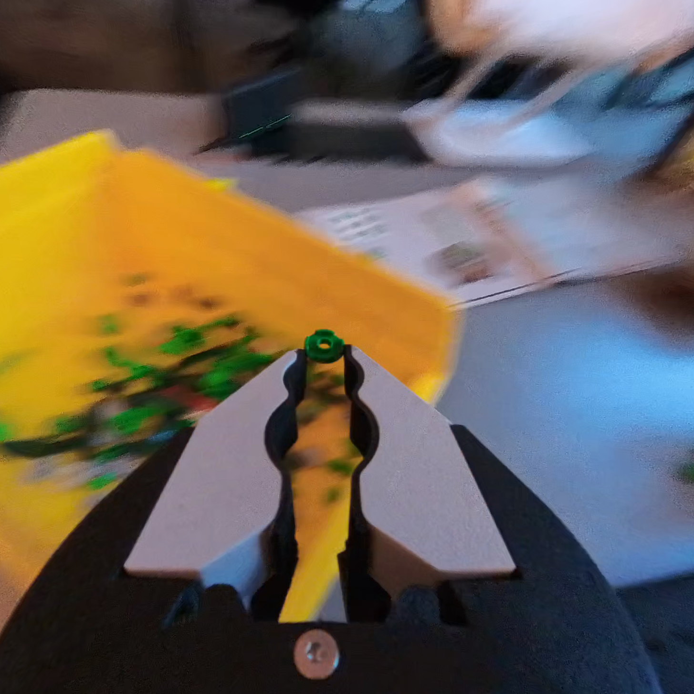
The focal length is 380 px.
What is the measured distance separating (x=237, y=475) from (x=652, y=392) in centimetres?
38.9

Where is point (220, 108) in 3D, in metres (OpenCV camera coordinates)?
(-0.148, -0.269, 0.467)

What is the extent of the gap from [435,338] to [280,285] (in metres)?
0.12

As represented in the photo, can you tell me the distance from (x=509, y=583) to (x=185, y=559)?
54mm

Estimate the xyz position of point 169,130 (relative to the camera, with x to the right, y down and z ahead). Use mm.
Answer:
(-227, -268, 506)

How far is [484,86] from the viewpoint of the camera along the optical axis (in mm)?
2217

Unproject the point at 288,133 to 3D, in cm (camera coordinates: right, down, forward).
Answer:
(-8.2, -28.0, 54.7)

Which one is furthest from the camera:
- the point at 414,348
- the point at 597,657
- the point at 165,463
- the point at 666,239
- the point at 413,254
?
the point at 666,239

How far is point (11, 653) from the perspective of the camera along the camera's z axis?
0.05 m

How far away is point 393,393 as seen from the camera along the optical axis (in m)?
0.11

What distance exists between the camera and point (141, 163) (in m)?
0.28

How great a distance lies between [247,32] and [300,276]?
139.33 inches

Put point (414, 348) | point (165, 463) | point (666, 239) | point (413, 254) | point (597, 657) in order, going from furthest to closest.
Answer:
point (666, 239) > point (413, 254) > point (414, 348) > point (165, 463) > point (597, 657)

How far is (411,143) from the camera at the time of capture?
0.58 m

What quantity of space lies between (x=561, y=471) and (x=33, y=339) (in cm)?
40.3

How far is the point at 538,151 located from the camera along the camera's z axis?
2.019 ft

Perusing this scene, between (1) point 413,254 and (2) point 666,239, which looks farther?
(2) point 666,239

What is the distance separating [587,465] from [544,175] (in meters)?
0.44

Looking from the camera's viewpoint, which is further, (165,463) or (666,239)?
(666,239)

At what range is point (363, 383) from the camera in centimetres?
11.1

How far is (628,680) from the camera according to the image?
1.89 inches

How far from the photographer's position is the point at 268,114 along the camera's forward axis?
52.2 cm

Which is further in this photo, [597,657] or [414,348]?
[414,348]
